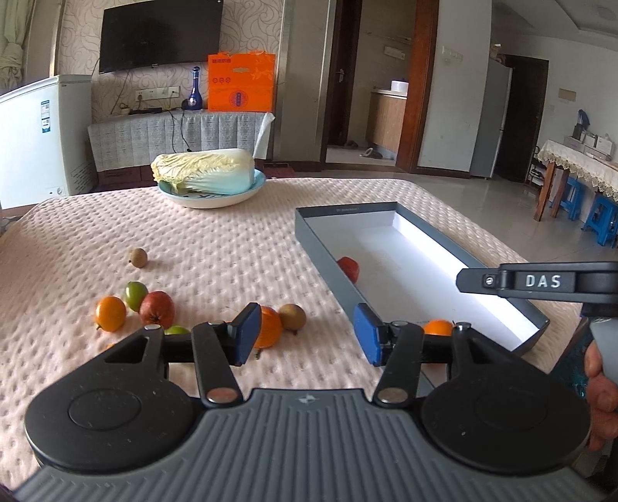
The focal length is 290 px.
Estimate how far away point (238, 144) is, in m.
1.70
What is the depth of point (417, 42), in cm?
212.4
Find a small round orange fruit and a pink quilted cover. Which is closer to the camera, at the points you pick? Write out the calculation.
Small round orange fruit: pixel (271, 330), depth: about 22.5 cm
Pink quilted cover: pixel (217, 260), depth: about 34.0 cm
Compare the depths: 22.5 < 34.0
Closer to the camera: small round orange fruit
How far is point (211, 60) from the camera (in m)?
1.38
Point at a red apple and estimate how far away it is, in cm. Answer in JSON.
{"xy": [157, 309], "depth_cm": 22.4}
